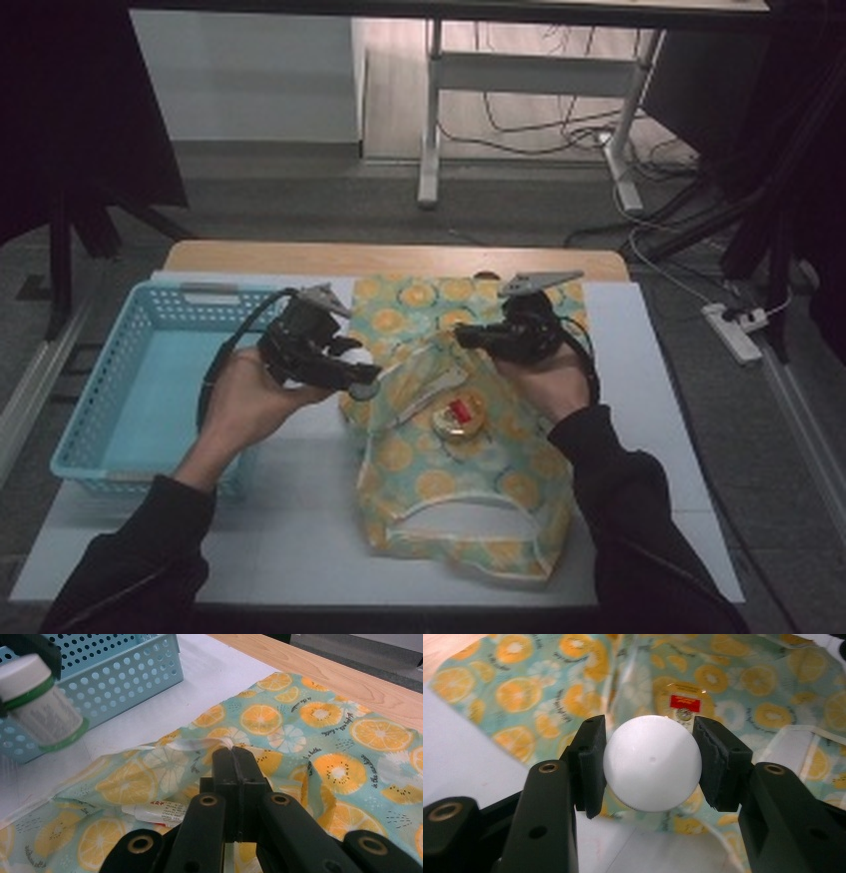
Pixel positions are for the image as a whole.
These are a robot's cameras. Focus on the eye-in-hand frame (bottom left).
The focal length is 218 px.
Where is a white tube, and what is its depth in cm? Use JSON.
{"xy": [155, 812], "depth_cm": 20.0}
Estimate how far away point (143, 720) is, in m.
0.314
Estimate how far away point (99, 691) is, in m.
0.287
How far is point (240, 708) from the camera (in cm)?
28.7
